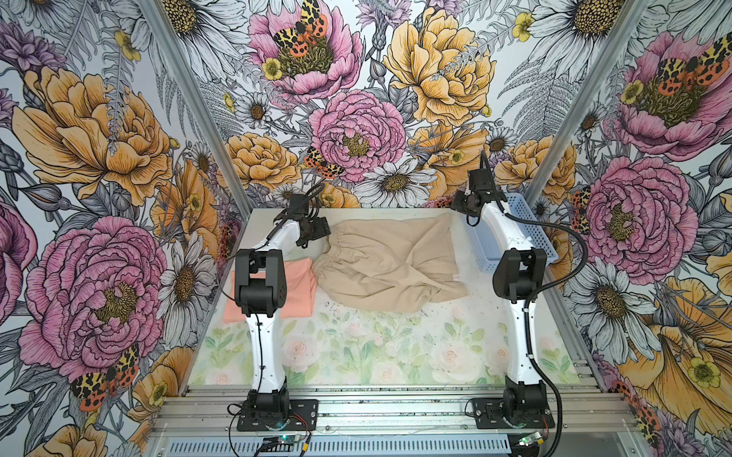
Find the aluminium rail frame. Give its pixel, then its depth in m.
(187, 410), 0.811 m
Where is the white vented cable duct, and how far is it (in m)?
(340, 446), 0.718 m
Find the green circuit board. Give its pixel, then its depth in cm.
(282, 443), 72.9 cm
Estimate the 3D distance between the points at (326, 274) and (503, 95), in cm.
81.2
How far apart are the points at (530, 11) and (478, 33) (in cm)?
13.1
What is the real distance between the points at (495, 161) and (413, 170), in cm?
31.2
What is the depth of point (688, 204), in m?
0.624
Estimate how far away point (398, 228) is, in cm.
115.6
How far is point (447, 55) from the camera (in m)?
0.828
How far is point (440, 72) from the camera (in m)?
0.863
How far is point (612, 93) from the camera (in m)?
0.811
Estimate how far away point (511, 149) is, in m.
1.060
